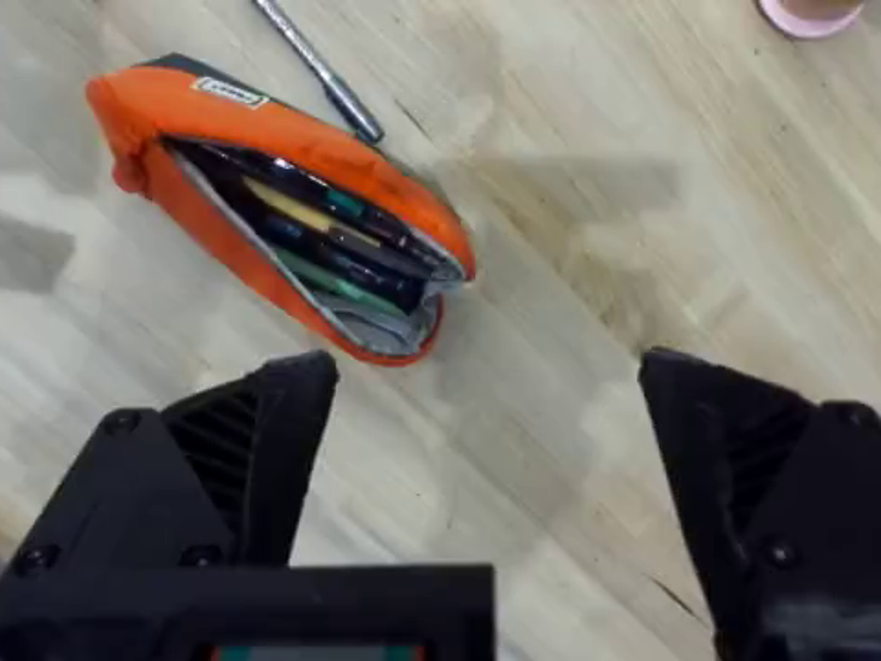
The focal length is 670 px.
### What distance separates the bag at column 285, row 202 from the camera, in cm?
The bag at column 285, row 202 has a depth from the camera of 39.4 cm.

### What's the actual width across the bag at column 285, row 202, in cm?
Edge to edge, the bag at column 285, row 202 spans 9.4 cm.

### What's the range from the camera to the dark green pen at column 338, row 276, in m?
The distance from the camera to the dark green pen at column 338, row 276 is 0.411 m.

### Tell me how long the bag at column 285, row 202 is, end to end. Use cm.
The longest measurement of the bag at column 285, row 202 is around 22.1 cm.

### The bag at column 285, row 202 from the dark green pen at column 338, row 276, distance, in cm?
The straight-line distance between the bag at column 285, row 202 and the dark green pen at column 338, row 276 is 5.3 cm.

